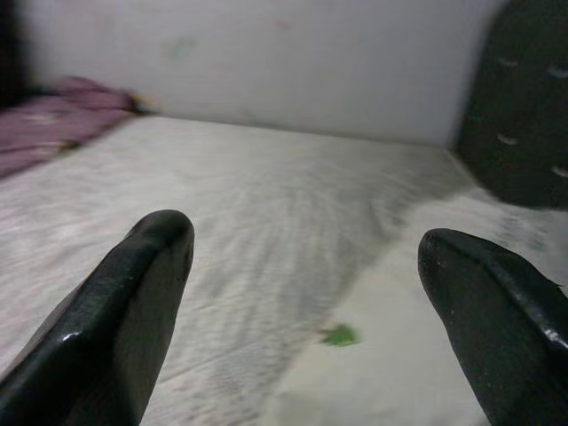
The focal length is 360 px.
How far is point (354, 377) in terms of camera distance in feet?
1.165

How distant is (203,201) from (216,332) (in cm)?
41.6

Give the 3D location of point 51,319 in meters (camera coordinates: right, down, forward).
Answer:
(-0.039, 0.018, 0.060)

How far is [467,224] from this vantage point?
55.6cm

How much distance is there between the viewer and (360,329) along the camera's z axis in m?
0.402

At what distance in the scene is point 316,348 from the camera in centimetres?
40.5

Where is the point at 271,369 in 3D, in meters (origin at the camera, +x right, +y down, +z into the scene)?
(-0.020, 0.214, 0.487)

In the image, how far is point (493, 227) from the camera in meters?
0.533

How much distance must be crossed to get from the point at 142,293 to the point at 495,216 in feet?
1.995

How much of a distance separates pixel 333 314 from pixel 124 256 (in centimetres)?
40.6

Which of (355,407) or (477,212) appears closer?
(355,407)

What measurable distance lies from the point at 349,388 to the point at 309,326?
8.34 inches

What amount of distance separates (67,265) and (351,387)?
0.551 metres

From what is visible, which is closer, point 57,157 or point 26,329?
point 26,329

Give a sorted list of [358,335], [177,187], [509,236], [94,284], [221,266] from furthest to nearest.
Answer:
[177,187] → [221,266] → [509,236] → [358,335] → [94,284]

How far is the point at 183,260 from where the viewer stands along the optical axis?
0.095 m

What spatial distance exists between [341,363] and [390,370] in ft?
0.166

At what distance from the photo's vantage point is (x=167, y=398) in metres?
0.440

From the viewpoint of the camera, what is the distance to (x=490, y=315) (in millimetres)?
71

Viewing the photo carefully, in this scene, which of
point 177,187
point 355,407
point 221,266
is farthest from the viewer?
point 177,187

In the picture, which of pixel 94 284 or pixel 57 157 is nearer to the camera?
pixel 94 284

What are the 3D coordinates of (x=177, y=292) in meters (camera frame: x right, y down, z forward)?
(-0.028, 0.021, 0.093)

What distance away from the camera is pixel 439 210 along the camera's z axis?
2.124 feet
